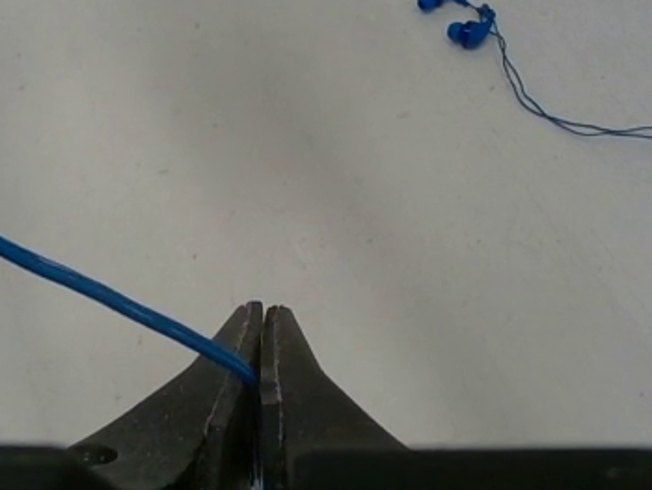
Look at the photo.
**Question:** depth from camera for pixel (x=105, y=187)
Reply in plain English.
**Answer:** The camera sees pixel (x=105, y=187) at a depth of 451 mm.

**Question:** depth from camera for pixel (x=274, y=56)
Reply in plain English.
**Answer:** The camera sees pixel (x=274, y=56) at a depth of 486 mm.

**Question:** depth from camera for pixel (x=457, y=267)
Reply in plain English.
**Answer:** The camera sees pixel (x=457, y=267) at a depth of 391 mm.

